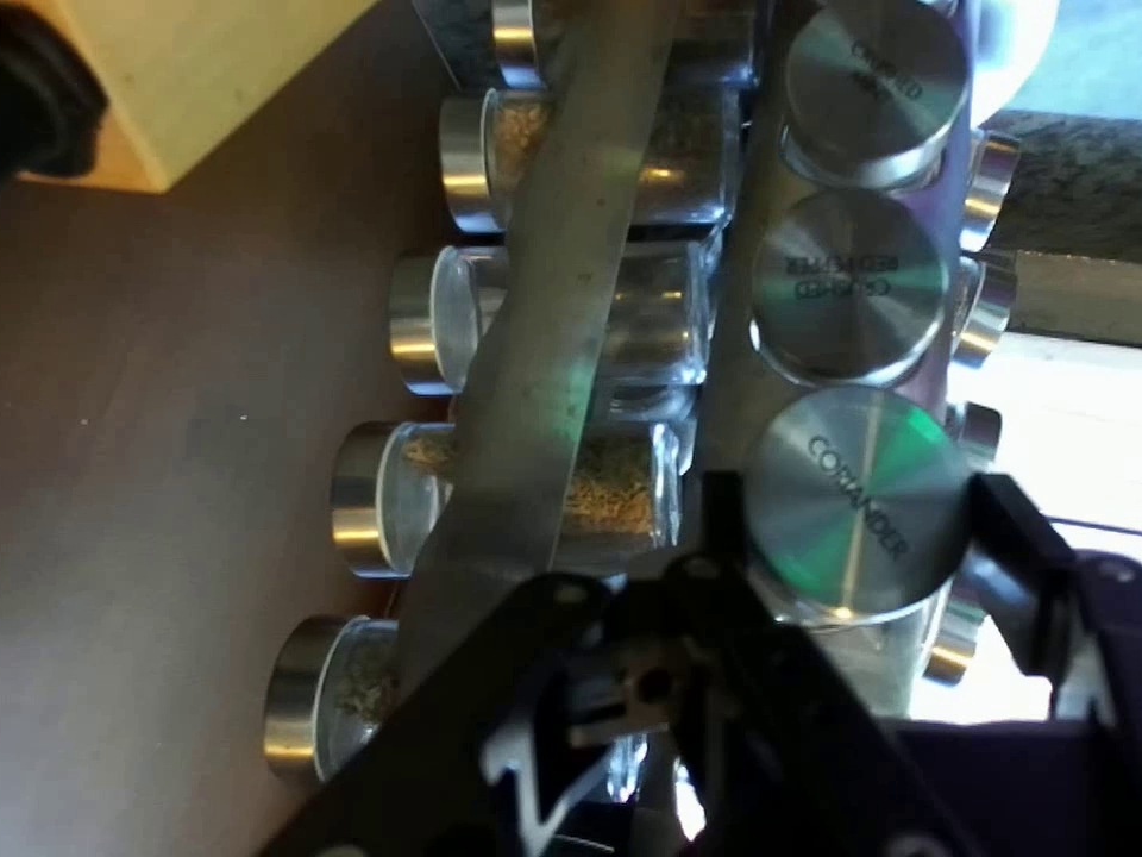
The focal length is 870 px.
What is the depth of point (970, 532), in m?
0.151
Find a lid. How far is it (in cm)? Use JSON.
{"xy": [879, 75], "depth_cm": 17.9}
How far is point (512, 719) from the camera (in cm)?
9.4
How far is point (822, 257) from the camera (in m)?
0.170
